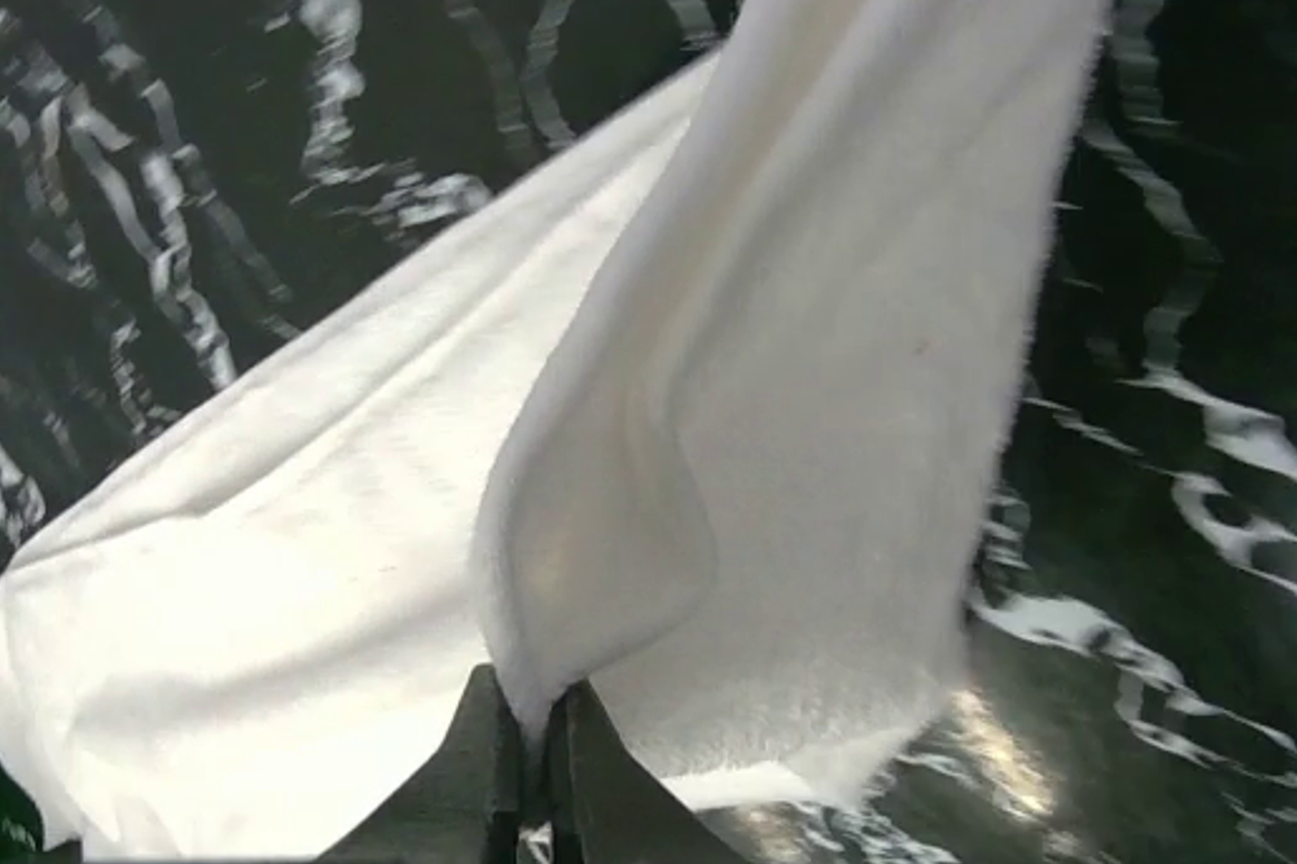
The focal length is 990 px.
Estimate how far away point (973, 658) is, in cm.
26.9
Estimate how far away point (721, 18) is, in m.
0.239
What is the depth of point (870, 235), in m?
0.216
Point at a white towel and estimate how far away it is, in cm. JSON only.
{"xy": [794, 434], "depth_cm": 23.2}
